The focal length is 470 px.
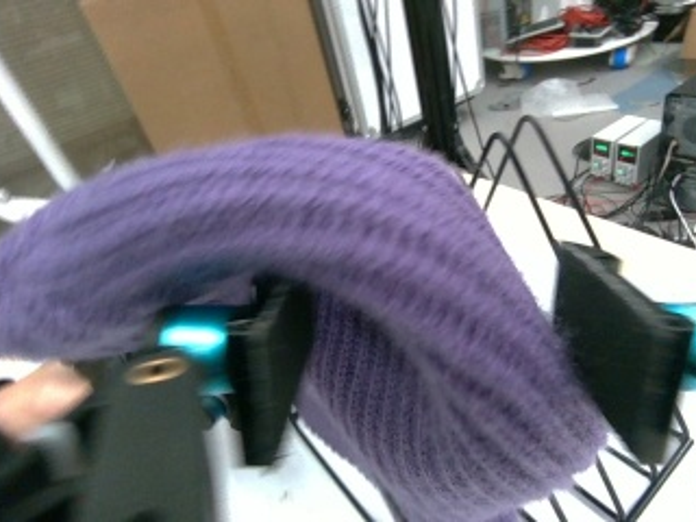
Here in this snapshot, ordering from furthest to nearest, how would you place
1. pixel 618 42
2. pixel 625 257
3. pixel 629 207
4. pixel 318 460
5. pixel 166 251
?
1. pixel 618 42
2. pixel 629 207
3. pixel 625 257
4. pixel 318 460
5. pixel 166 251

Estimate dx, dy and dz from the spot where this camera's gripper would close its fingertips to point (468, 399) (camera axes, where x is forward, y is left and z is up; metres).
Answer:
(-0.017, -0.007, -0.022)

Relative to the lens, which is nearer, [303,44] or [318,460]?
[318,460]

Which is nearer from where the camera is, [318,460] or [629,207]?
[318,460]

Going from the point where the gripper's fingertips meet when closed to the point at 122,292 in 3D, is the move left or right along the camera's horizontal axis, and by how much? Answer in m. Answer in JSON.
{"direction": "left", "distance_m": 0.073}

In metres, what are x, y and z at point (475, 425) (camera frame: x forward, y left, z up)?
(0.098, -0.027, -0.035)

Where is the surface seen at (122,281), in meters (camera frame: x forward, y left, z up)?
(0.119, 0.054, -0.005)

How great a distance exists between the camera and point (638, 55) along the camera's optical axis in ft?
8.12

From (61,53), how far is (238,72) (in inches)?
37.17

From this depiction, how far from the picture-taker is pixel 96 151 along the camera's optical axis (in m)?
2.36

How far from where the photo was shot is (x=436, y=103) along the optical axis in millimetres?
1377

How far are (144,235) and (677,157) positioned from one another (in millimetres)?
1584

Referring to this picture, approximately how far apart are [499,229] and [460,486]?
1.166 feet

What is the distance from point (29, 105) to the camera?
1829mm

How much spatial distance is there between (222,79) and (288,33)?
29.3 cm

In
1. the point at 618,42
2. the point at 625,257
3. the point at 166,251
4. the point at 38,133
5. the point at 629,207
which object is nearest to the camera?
the point at 166,251

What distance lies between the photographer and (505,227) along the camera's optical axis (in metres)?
0.46

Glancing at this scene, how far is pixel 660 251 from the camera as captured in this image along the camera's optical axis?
391 mm

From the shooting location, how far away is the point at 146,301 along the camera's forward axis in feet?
0.40

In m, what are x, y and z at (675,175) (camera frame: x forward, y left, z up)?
(1.328, -0.976, 0.257)

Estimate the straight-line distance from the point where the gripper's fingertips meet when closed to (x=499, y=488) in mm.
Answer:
56

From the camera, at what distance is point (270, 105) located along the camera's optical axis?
1.86 m

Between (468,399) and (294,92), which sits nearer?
(468,399)

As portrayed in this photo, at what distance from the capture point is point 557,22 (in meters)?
2.50

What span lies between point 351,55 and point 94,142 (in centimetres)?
131.8

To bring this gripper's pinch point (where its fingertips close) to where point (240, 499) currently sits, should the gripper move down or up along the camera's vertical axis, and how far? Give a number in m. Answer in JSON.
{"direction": "down", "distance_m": 0.142}

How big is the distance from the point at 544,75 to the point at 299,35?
1.55 m
